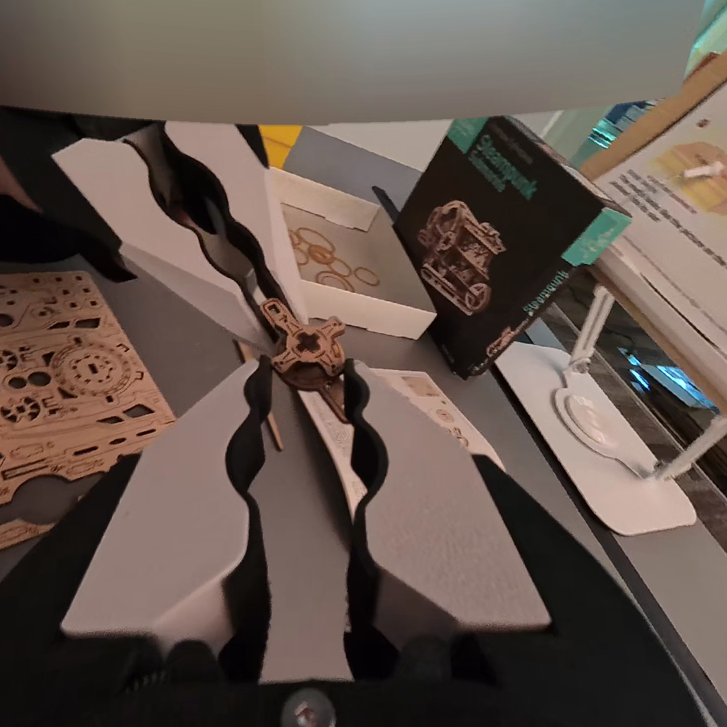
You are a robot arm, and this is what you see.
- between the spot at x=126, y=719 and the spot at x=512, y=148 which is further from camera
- the spot at x=512, y=148
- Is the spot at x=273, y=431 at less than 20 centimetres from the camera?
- no
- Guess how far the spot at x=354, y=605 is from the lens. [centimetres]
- 22 centimetres
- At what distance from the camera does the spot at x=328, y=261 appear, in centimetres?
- 46 centimetres
